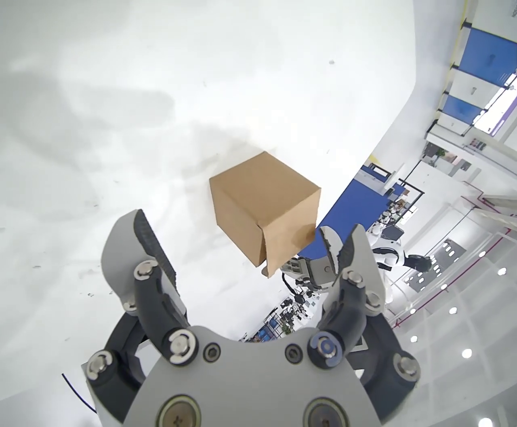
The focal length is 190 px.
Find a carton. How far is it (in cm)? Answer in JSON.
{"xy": [262, 202], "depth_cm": 17.9}
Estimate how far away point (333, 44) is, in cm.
18.7
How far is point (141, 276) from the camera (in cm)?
7.6
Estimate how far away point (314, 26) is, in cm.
15.9
